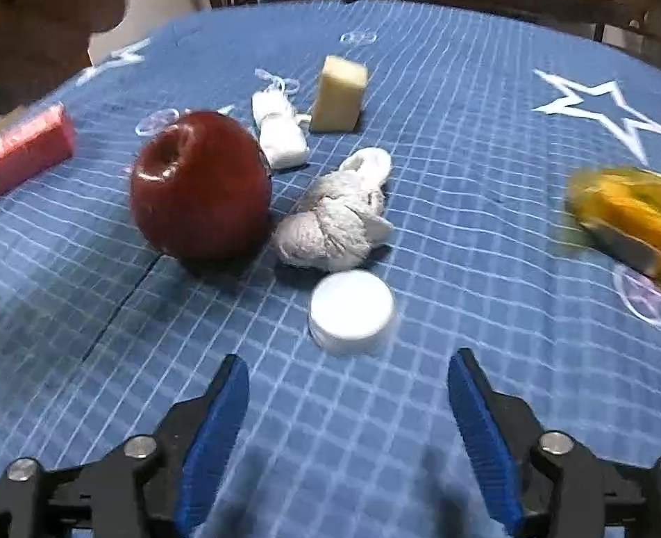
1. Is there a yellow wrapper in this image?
yes
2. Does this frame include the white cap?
yes
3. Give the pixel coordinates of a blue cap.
not visible
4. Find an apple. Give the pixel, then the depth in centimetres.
(202,186), 17.8 centimetres
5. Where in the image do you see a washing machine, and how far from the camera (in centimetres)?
not visible
